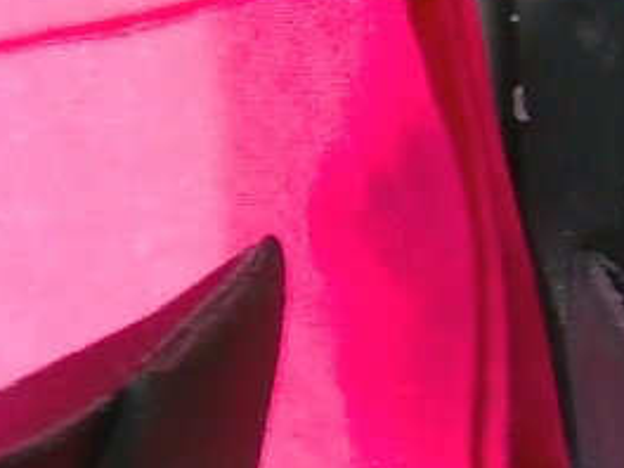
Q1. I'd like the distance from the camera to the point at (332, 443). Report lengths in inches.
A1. around 7.0 inches

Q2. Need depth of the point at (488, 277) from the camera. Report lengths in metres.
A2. around 0.148 metres

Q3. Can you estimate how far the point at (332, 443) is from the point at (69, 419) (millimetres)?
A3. around 100 millimetres

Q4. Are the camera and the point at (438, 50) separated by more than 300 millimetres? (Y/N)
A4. N

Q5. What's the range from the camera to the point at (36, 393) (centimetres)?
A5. around 9.5 centimetres

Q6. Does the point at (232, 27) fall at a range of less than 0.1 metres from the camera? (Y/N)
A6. N

